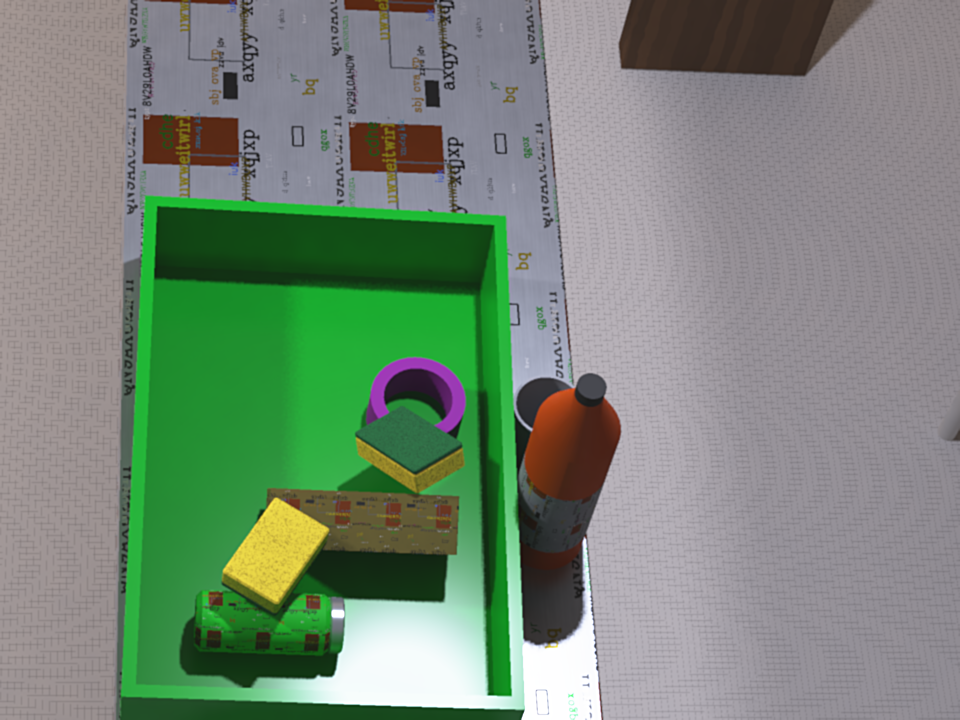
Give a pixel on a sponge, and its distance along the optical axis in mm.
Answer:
[410,449], 2812 mm

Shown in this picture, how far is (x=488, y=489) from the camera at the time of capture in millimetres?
2914

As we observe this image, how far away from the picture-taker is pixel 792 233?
4123mm

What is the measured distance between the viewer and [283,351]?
2.983 meters

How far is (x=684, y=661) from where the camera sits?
3.706 m

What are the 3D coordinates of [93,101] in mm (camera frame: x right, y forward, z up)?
(-589, 4074, 394)

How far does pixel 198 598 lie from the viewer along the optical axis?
2746 mm

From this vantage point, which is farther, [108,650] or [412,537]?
[108,650]

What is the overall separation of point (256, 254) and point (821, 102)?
4.990 ft

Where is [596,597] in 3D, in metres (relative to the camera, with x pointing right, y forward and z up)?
(0.163, 3.740, -0.332)

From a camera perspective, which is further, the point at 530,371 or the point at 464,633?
the point at 530,371

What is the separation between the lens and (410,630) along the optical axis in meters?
2.822

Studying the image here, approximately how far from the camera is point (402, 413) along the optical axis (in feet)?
9.405

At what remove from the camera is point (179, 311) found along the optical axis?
2.993 metres

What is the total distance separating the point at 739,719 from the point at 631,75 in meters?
1.113

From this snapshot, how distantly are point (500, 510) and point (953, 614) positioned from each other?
1.204 meters

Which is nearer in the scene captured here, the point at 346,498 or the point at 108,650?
the point at 346,498

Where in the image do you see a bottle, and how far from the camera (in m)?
(565,472), 2.709 m

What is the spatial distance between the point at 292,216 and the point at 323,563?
389 millimetres
